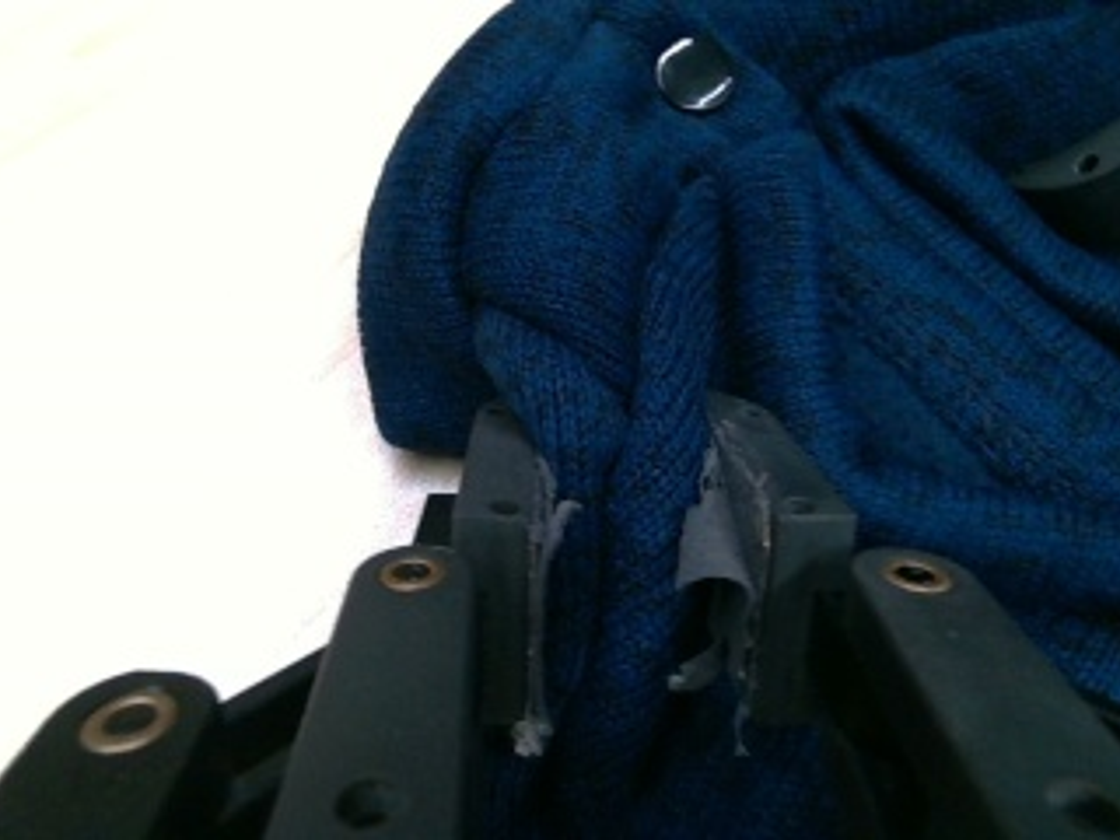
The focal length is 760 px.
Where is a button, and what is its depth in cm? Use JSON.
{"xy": [698, 68], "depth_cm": 11.6}
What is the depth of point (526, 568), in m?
0.071
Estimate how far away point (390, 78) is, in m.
0.154
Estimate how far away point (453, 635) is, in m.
0.060
